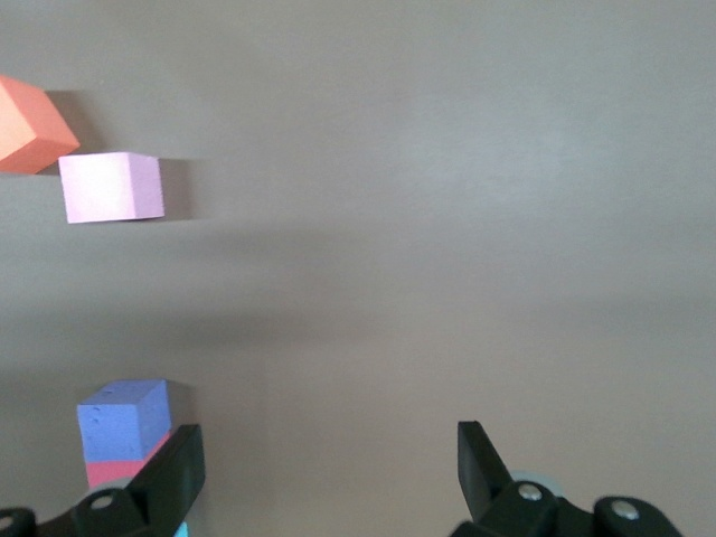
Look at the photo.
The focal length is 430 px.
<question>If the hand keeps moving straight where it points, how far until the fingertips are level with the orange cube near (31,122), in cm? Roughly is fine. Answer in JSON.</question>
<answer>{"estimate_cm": 24}</answer>
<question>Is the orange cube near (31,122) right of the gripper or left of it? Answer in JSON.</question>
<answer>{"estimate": "left"}</answer>
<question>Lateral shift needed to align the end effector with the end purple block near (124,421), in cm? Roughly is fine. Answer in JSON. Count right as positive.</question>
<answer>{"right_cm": -22}</answer>
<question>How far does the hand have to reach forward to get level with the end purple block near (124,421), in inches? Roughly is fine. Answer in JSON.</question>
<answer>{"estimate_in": 10}</answer>
